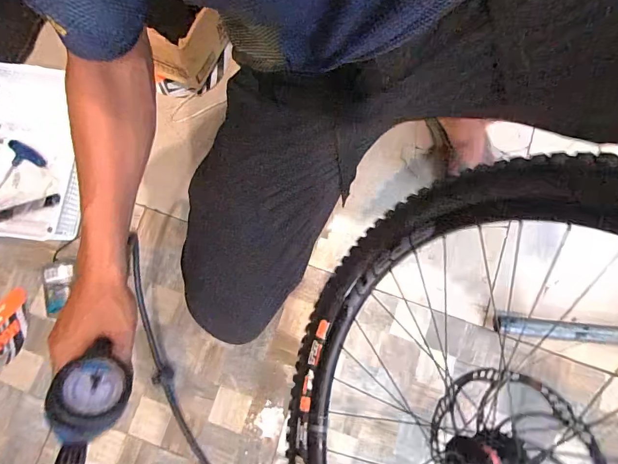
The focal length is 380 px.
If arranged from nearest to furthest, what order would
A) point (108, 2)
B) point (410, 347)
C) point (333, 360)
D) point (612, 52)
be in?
point (108, 2)
point (612, 52)
point (333, 360)
point (410, 347)

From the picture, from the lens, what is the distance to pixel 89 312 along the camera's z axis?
1.231ft

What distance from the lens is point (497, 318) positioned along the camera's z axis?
748mm

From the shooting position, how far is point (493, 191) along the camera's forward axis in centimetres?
48.7

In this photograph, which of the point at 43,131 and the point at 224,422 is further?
the point at 43,131

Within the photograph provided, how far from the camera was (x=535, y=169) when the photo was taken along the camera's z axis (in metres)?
0.449

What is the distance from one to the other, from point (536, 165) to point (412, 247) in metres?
0.203

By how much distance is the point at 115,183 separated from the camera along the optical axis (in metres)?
0.398

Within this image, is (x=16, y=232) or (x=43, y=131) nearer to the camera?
(x=16, y=232)

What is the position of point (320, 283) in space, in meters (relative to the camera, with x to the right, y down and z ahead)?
(0.022, 0.098, 0.749)

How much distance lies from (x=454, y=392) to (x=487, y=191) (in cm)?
26.8

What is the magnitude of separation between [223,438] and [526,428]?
1.667 ft

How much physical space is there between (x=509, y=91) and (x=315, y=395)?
1.750 ft

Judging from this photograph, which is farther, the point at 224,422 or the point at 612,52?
the point at 224,422

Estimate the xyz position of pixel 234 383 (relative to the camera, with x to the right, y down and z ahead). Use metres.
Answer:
(-0.139, 0.281, 0.727)

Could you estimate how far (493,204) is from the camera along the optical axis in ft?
1.595

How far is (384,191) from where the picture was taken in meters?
0.780

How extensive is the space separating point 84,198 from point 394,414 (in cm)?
62.8

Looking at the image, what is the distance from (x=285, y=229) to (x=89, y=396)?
0.845 ft

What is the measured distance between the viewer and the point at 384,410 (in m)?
0.721

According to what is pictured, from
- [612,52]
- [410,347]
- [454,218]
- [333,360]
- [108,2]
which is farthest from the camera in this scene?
[410,347]

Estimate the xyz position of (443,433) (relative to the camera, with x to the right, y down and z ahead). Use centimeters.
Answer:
(17.7, 26.3, 52.4)

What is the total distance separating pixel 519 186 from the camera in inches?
18.17
